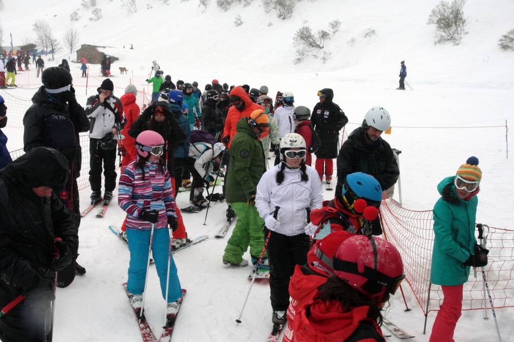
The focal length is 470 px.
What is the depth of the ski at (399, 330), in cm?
502.7
